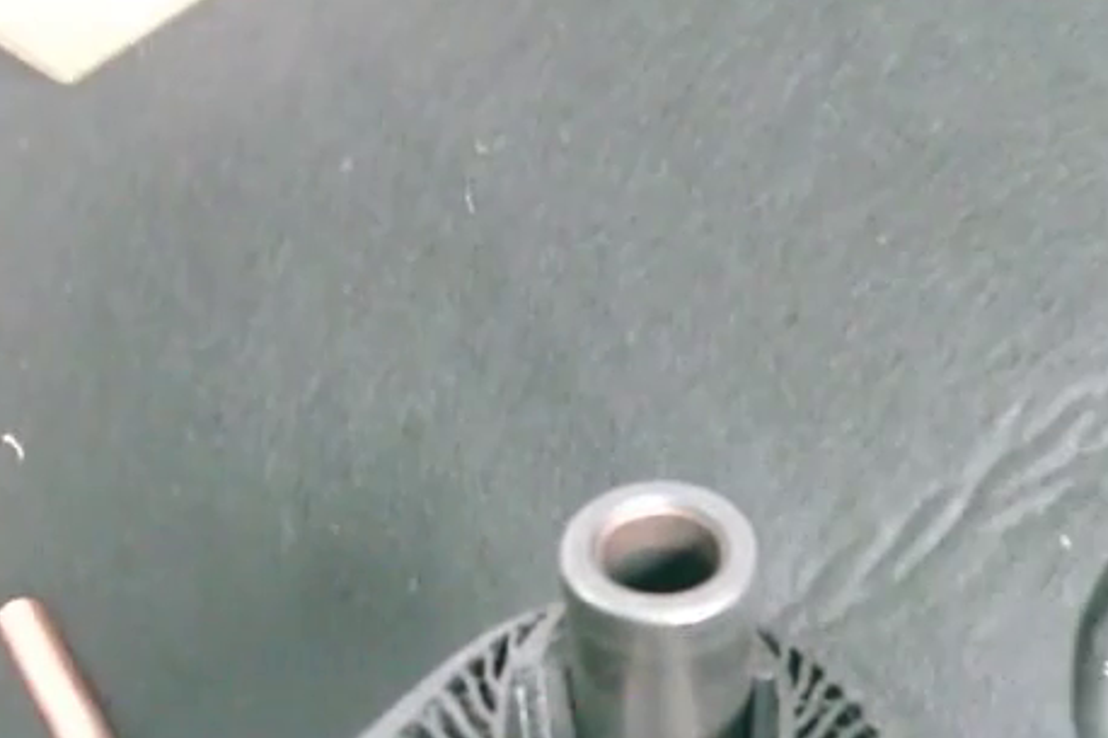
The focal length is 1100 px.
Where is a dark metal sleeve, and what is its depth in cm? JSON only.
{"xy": [656, 564], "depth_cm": 11.8}
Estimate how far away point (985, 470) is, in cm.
21.5
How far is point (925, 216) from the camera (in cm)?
22.1
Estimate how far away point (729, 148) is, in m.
0.229
